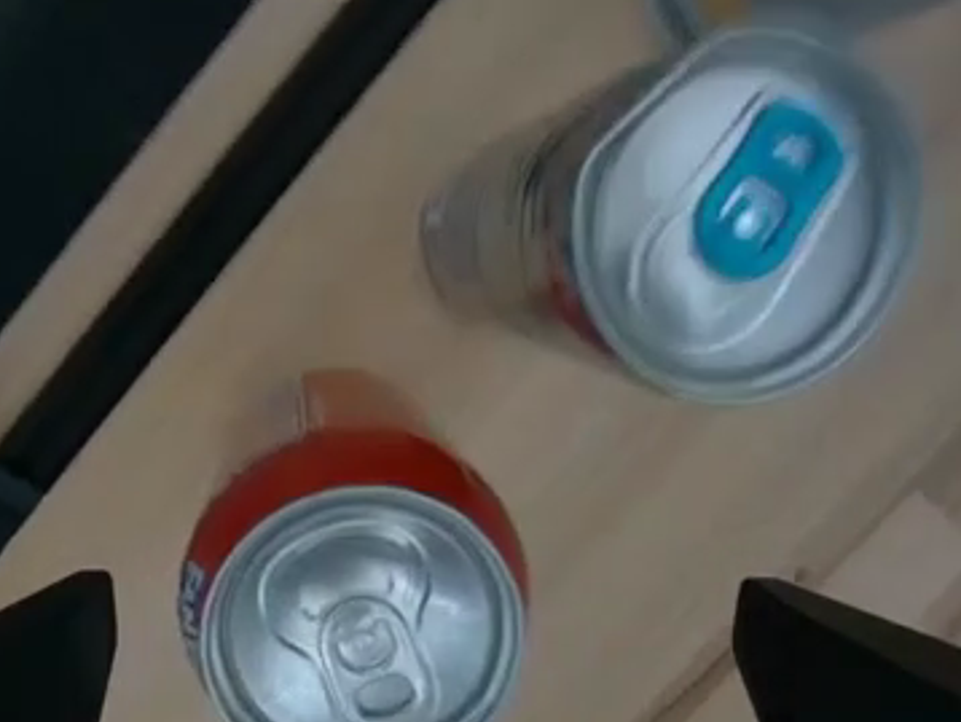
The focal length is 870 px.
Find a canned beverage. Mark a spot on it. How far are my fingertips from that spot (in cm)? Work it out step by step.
Where the fingertips would meet: at (451, 624), depth ~ 11.0 cm
Canned beverage: at (355, 562), depth ~ 14.1 cm
Ahead = object depth - fingertip depth = 14.1 - 11.0 = 3.1 cm
Right of the fingertips ~ -1.3 cm
Down from the fingertips ~ -0.4 cm
Total distance = sqrt(ahead**2 + right**2 + down**2) = sqrt(3.1**2 + (-1.3)**2 + (-0.4)**2) = 3.4 cm
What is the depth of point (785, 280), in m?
0.12
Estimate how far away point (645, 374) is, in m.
0.12
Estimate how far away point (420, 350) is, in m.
0.25
